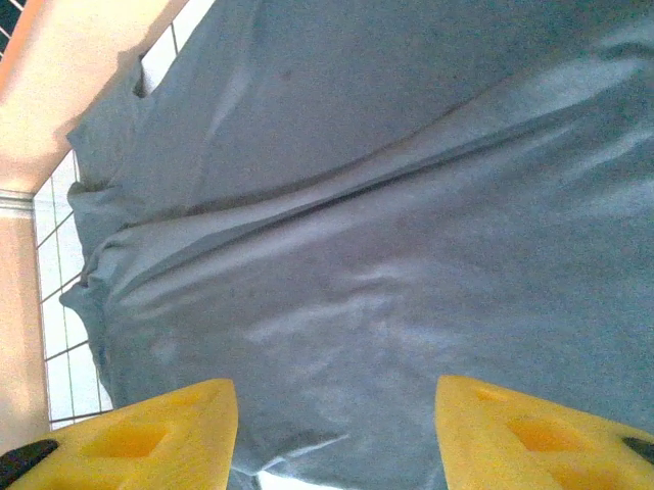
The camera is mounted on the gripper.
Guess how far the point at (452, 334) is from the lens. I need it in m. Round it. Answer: Depth: 0.24 metres.
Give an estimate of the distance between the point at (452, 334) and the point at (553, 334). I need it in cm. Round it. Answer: About 5 centimetres apart.
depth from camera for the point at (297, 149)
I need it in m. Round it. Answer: It's 0.32 metres away.
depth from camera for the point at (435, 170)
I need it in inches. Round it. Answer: It's about 10 inches away.
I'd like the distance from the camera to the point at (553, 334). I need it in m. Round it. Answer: Its depth is about 0.20 metres.
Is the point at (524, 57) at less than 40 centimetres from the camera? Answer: yes
